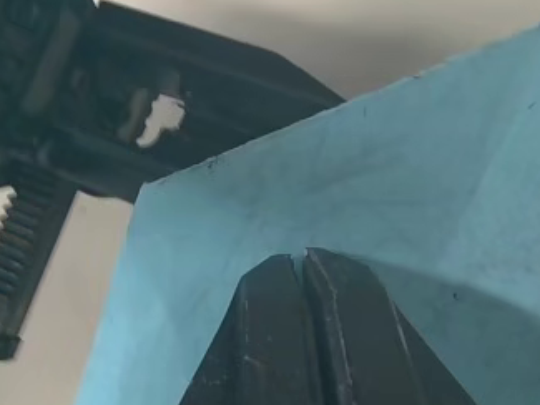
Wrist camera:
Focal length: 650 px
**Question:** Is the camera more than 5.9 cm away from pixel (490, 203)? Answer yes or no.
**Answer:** Yes.

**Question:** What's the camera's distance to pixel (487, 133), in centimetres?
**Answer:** 9.5 cm.

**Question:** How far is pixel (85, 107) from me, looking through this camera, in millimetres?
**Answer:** 121 mm.

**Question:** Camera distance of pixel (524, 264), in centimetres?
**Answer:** 8.5 cm.

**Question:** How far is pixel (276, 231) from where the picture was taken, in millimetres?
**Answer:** 113 mm.

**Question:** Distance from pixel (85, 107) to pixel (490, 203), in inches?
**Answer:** 2.9 in.

